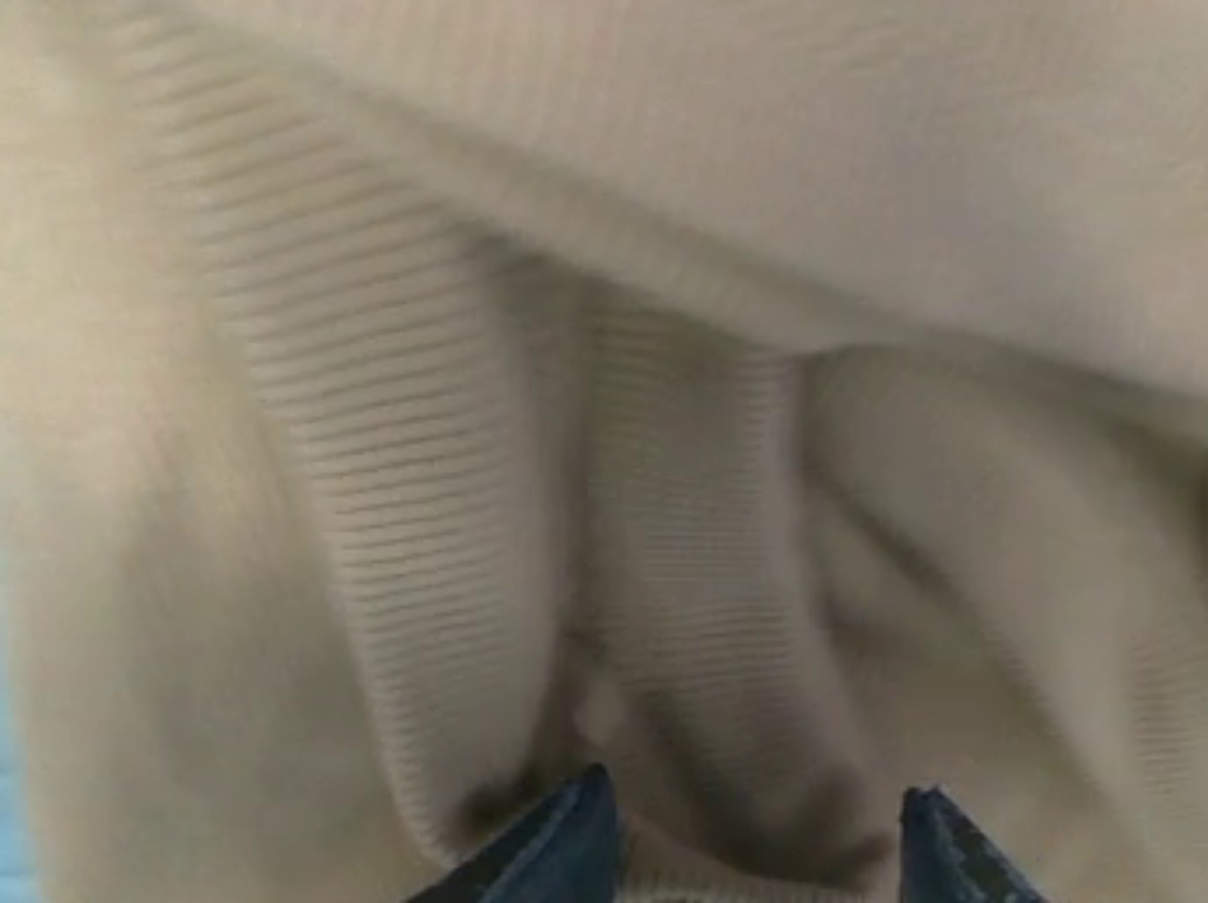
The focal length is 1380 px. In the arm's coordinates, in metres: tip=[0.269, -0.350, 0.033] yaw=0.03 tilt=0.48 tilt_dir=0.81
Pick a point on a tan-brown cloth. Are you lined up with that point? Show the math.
Tan-brown cloth: at (793, 306)
Spot straight below the gripper: (746, 797)
Gap right in the image ≈ -0.001 m
Gap up in the image ≈ 0.062 m
Image right, in the arm's axes = (cos(yaw), sin(yaw)) = (cos(0.03), sin(0.03)) = (1.000, 0.030)
Image up, in the arm's axes = (-sin(yaw), cos(yaw)) = (-0.030, 1.000)
Move = gap right · image right + gap up · image up = -0.001 · (1.000, 0.030) + 0.062 · (-0.030, 1.000) = (-0.003, 0.062) m
New position = tip + move = (0.269, -0.350) + (-0.003, 0.062) = (0.266, -0.288) m
Distance to move = √((-0.003)² + 0.062²) = 0.062 m
Lined up (within 0.02 m)? 0.062 ≥ 0.02, so no
